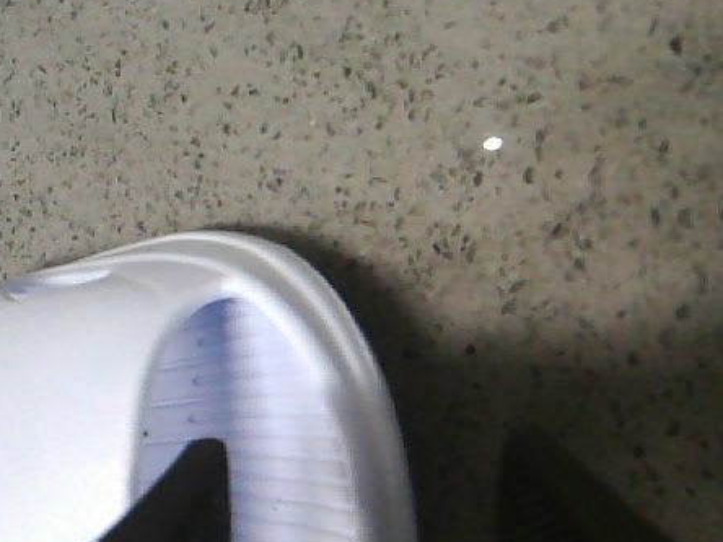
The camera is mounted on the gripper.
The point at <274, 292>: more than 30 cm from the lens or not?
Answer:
No
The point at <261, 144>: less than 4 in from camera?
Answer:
No
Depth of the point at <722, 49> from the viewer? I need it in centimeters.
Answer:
13.6 cm
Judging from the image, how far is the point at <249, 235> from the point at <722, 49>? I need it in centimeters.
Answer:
10.8 cm
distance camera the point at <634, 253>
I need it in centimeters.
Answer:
14.0 cm
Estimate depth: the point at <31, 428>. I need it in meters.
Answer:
0.155 m
